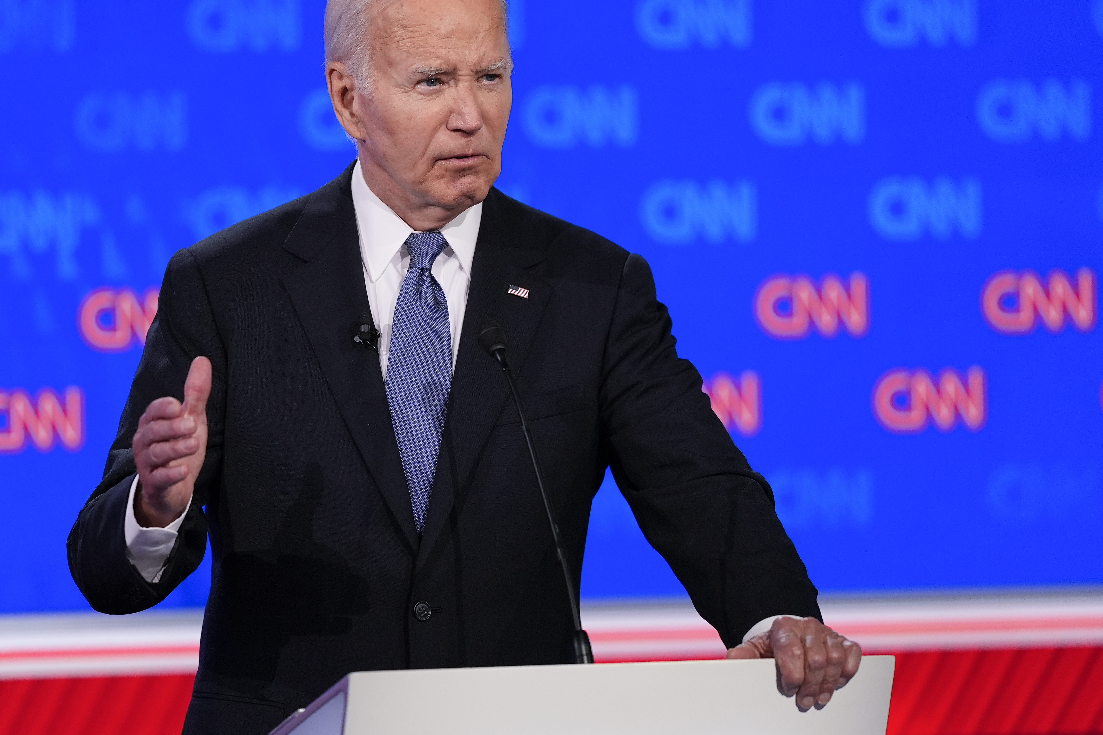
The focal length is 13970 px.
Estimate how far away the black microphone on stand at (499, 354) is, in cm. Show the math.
Edge pixels: (488, 323), (583, 663)
True size ~ 33.5 cm
Size in pixels = sqrt((583 - 488)**2 + (663 - 323)**2) = 353 px
Depth = focal length * true size / size in pixels = 13970 * 33.5 / 353 = 1325.8 cm
